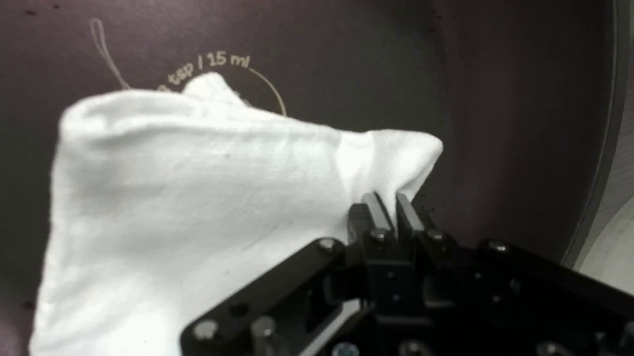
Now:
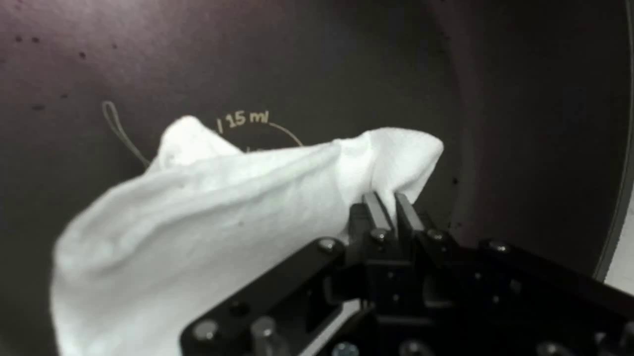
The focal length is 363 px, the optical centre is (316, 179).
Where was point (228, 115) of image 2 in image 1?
[209, 54]
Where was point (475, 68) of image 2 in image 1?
[464, 50]
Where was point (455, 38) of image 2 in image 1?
[447, 18]
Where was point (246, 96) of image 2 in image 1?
[231, 38]
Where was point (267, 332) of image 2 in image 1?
on the gripper
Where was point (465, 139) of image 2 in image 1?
[447, 122]
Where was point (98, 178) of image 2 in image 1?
[76, 91]
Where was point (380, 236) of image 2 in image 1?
on the gripper
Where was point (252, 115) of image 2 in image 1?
[233, 58]
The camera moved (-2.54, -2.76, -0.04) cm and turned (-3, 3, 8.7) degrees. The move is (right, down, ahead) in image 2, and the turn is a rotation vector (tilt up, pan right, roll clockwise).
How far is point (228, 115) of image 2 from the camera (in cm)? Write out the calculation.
In image 1: (209, 54)
Lens distortion: small
Without the rotation = (209, 54) rotated by (3, -3, -8.7) degrees = (166, 50)
Disparity in y = 50 − 115 = -65 px
Pixels from centre = 50 − 179 = -129 px
Depth = (focal length × move down − pixels from centre × move ahead) / disparity = (363 × (-2.76) − (-129) × (-0.04)) / (-65) = (-1001.88 − 5.16) / (-65) = -1007.04 / (-65) = 15.5 cm
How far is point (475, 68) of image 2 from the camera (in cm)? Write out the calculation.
In image 1: (464, 50)
Lens distortion: small
Without the rotation = (464, 50) rotated by (3, -3, -8.7) degrees = (423, 11)
Disparity in y = 11 − 68 = -57 px
Pixels from centre = 11 − 179 = -168 px
Depth = (focal length × move down − pixels from centre × move ahead) / disparity = (363 × (-2.76) − (-168) × (-0.04)) / (-57) = (-1001.88 − 6.72) / (-57) = -1008.6 / (-57) = 17.7 cm
